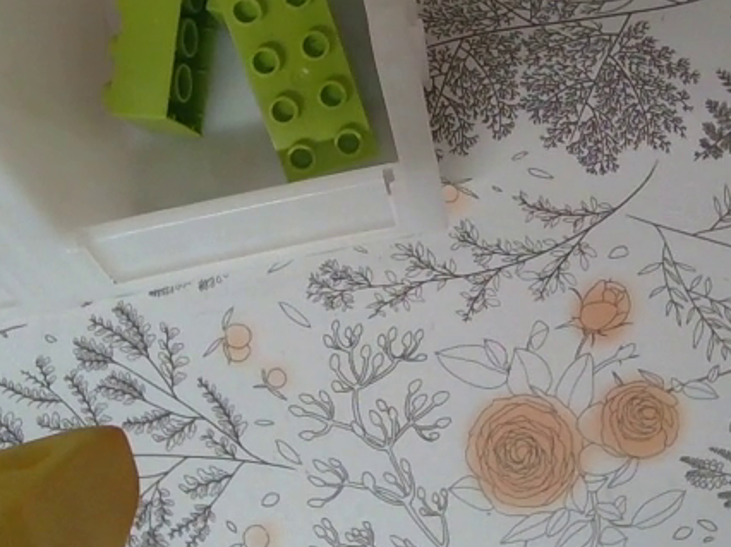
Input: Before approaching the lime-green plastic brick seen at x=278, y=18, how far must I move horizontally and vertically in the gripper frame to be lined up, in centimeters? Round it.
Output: left: 5, then up: 4
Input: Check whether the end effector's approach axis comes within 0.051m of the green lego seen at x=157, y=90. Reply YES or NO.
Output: NO.
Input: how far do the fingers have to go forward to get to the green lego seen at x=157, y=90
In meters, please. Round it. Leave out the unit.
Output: 0.14
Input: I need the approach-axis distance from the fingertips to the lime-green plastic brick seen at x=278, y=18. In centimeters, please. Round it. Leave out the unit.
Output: 14
